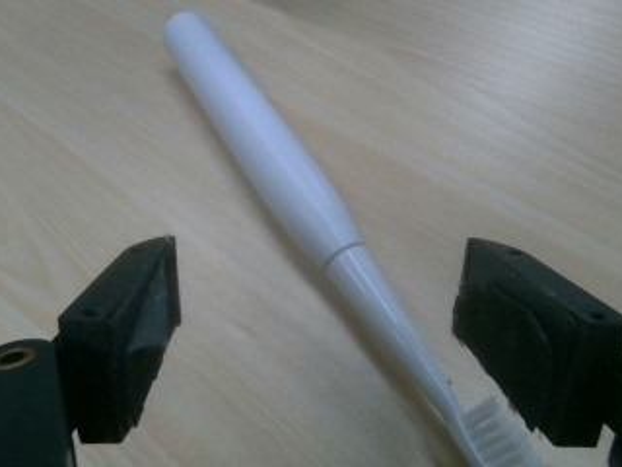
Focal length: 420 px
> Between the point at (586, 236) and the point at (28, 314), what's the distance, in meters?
0.214
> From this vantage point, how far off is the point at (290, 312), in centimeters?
15.1
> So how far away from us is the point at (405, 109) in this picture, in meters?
0.205
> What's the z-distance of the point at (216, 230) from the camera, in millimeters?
168
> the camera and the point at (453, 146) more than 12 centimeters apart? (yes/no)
yes
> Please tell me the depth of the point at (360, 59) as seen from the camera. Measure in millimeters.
223
